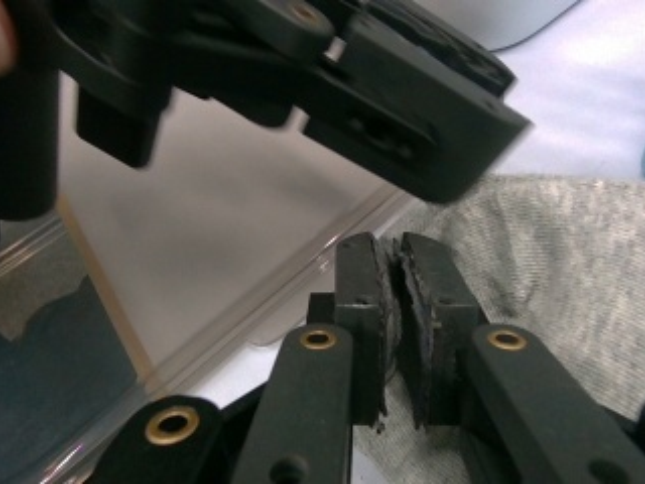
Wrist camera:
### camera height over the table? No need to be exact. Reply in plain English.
It's 11 cm up.

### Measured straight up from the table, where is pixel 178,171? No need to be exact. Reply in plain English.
It's 0 cm up.

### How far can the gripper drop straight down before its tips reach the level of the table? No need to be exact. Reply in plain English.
The tips are 2 cm up.

